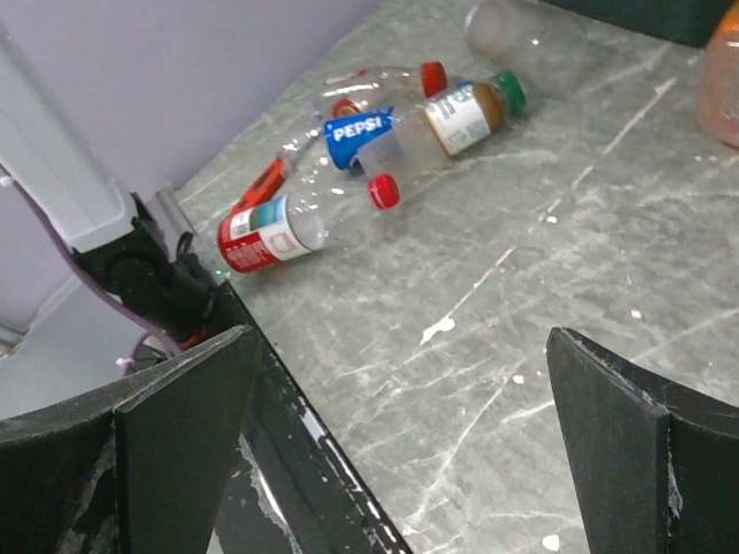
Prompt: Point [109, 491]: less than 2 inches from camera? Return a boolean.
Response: False

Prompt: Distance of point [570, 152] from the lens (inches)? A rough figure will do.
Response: 17 inches

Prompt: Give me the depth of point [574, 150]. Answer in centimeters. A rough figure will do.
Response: 43 centimeters

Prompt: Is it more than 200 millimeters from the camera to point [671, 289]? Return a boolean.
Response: True

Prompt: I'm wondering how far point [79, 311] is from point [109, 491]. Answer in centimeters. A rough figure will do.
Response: 72 centimeters

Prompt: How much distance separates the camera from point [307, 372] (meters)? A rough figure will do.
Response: 0.46 meters

